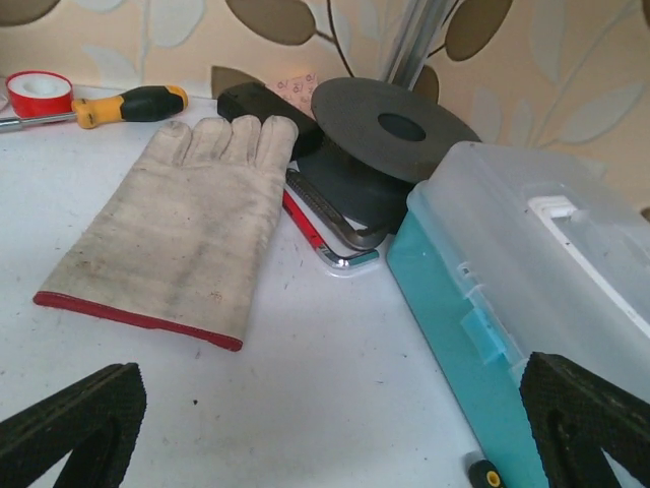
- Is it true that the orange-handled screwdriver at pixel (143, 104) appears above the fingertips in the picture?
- Yes.
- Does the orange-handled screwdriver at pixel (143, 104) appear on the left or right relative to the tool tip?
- The answer is left.
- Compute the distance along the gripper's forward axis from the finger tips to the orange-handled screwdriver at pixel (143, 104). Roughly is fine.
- About 34 cm, forward only.
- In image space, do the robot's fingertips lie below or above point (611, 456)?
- The robot's fingertips appear above point (611, 456) in the image.
